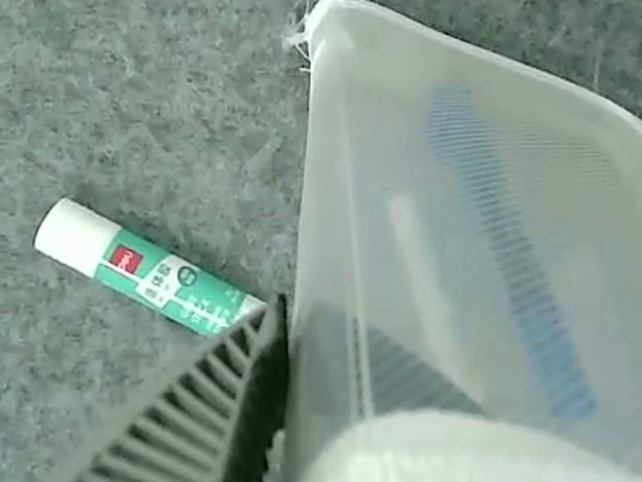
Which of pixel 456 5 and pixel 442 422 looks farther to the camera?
pixel 456 5

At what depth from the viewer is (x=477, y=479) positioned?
0.291ft

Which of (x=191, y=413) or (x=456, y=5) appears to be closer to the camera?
(x=191, y=413)

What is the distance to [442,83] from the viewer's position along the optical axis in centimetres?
24.8

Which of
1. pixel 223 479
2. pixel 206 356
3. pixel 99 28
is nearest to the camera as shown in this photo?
pixel 223 479

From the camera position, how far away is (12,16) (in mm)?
251

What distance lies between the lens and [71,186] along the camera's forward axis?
0.256m

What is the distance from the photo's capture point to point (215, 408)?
4.23 inches

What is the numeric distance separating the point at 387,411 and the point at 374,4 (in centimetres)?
18.6

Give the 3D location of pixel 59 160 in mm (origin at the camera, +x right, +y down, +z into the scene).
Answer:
(-89, -27, 255)

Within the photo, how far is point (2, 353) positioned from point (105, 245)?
0.187ft

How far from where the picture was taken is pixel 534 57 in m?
0.259

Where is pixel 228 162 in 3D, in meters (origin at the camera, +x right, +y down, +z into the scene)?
(-0.032, -0.027, 0.258)

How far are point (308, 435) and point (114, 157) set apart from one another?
0.562ft

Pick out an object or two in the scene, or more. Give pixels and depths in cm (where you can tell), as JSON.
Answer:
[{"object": "blue pen", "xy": [515, 270]}, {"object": "glue stick", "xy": [144, 277], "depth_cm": 24.1}]

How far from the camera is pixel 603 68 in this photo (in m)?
0.261

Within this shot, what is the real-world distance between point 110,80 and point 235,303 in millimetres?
87

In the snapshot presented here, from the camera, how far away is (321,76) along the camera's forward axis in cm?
24.8
